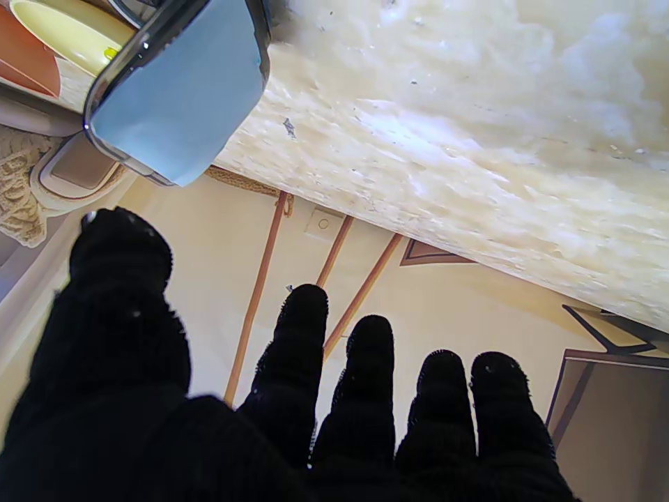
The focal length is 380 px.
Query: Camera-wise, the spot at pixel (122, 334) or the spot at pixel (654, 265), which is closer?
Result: spot at pixel (122, 334)
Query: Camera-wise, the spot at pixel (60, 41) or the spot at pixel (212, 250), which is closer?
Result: spot at pixel (60, 41)
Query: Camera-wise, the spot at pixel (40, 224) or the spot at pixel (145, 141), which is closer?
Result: spot at pixel (145, 141)
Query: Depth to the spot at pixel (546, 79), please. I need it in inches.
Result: 5.1
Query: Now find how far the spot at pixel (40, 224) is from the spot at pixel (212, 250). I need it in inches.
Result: 10.1
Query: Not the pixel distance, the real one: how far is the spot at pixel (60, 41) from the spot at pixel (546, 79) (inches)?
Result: 11.1
